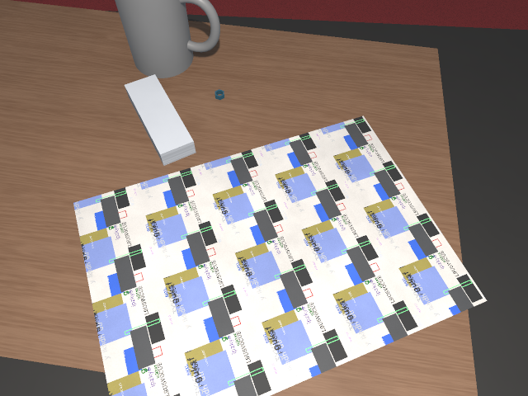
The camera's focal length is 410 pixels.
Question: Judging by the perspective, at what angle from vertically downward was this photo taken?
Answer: 30 deg

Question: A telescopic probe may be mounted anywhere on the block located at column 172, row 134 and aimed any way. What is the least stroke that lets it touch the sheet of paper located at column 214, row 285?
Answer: 1.1 cm

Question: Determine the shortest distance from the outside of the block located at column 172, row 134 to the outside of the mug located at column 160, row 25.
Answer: 1.3 cm

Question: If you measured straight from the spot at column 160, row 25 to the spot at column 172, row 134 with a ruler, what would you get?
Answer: 10.7 cm

